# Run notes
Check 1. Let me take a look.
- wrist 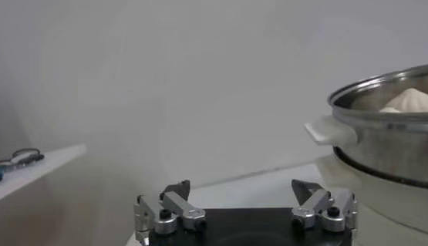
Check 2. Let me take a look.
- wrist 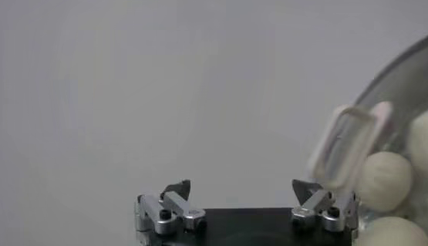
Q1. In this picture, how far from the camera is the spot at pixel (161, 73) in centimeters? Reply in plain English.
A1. Looking through the camera, the spot at pixel (161, 73) is about 59.5 centimeters away.

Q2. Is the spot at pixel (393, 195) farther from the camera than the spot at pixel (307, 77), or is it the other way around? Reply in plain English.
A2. Depth comparison of the spot at pixel (393, 195) and the spot at pixel (307, 77): the farther is the spot at pixel (307, 77).

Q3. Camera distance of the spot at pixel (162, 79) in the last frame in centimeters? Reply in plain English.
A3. The image puts the spot at pixel (162, 79) in the last frame at a depth of 59.4 centimeters.

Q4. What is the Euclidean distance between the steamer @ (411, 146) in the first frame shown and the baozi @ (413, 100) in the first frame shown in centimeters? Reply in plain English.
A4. A straight line from the steamer @ (411, 146) in the first frame shown to the baozi @ (413, 100) in the first frame shown would be 17.4 centimeters long.

